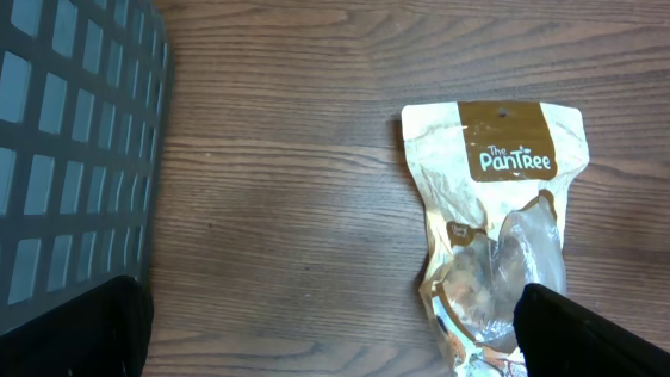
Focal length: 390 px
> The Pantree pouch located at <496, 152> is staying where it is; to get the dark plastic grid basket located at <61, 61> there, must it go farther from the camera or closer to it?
Farther.
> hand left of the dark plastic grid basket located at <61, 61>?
No.
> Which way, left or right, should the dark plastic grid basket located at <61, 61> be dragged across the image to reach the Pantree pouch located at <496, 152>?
Right.
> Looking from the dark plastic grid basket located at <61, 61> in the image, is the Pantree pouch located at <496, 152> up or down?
Down.
